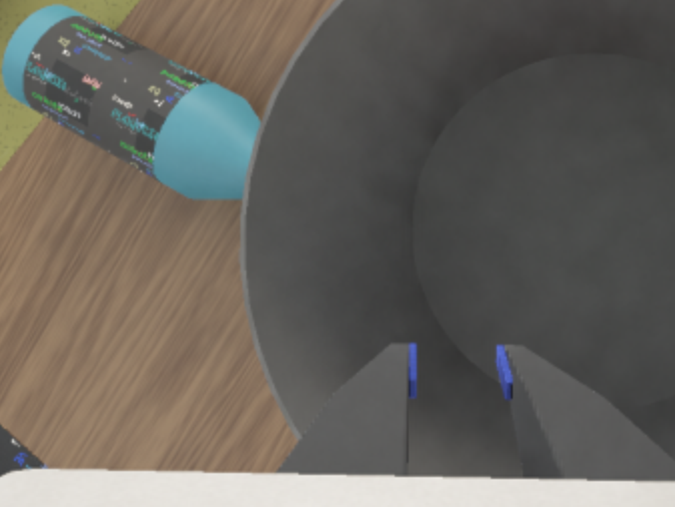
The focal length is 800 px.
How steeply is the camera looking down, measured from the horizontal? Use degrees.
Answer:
71
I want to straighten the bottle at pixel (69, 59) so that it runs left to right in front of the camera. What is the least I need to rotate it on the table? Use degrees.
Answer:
27
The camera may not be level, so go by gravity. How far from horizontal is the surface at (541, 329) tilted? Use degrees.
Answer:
0
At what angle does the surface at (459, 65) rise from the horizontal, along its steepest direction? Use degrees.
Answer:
82
